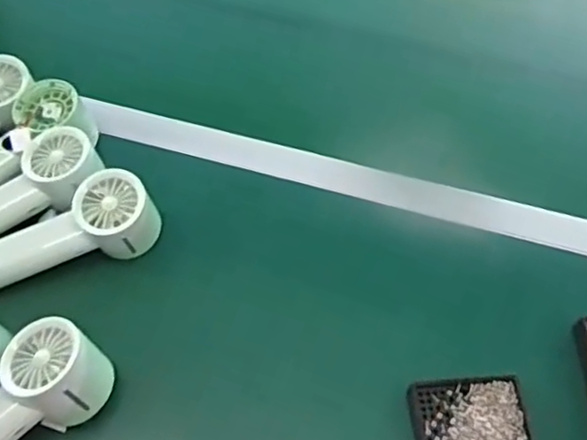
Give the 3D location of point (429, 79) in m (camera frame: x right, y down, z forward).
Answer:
(0.236, -0.245, 1.116)

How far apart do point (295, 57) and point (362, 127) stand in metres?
0.171

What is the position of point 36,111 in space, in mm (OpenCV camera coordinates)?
(-256, -109, 649)

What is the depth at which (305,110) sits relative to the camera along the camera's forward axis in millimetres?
1107

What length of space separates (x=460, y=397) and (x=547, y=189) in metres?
0.743

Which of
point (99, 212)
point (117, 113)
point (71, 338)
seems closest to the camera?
point (71, 338)

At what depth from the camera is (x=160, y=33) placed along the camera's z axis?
106.7 centimetres

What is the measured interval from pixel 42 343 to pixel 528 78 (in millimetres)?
918

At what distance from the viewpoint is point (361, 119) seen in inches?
44.56

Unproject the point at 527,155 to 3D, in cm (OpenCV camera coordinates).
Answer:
(42.3, -11.8, 116.8)

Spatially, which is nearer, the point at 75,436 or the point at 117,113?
the point at 75,436

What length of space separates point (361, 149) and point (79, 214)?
0.660m

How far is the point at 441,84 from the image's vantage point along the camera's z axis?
3.680 feet

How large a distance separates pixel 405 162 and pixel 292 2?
0.343 m

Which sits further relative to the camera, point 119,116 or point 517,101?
point 517,101

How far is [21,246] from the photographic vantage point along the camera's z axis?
0.581m

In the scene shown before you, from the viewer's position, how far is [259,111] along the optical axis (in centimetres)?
109.3

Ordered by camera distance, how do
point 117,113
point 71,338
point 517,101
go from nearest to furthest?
1. point 71,338
2. point 117,113
3. point 517,101

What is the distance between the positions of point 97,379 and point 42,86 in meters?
0.311

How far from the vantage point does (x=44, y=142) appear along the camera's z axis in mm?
616

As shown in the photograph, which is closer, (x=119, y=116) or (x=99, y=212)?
(x=99, y=212)

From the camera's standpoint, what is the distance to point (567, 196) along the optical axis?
115.9 cm

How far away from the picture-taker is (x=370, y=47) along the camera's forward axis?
1.071 m
